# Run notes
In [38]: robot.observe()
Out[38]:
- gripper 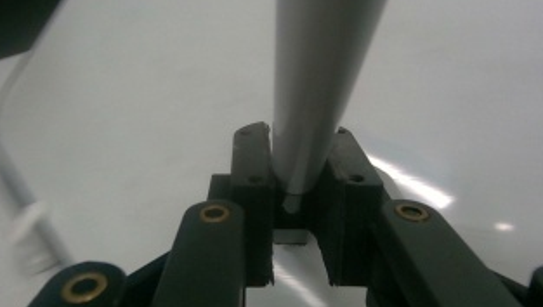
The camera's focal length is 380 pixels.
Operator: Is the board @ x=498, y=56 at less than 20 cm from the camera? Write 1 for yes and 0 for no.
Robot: 1
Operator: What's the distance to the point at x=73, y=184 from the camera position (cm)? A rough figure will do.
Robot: It's 18 cm away.
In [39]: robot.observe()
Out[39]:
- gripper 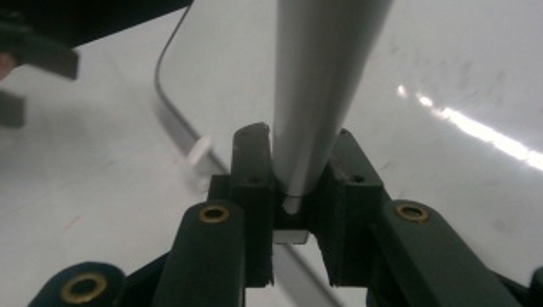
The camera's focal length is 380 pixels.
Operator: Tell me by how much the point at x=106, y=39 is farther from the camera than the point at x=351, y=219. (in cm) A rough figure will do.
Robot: Roughly 38 cm.
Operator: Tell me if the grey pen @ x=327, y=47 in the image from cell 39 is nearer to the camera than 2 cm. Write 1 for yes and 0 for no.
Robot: 0
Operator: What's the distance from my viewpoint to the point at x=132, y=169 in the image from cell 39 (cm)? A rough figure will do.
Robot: Estimated at 28 cm.
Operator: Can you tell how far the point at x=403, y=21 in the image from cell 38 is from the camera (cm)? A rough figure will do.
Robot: It's about 12 cm away.
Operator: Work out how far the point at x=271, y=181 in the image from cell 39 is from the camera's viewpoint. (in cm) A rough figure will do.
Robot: It's 8 cm away.
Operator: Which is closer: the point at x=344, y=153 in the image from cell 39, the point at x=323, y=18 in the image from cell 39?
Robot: The point at x=323, y=18 in the image from cell 39.
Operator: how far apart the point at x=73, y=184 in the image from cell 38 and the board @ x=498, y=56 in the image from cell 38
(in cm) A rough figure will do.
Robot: About 18 cm.
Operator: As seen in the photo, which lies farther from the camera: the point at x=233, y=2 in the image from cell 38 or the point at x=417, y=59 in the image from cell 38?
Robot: The point at x=233, y=2 in the image from cell 38 is further away.
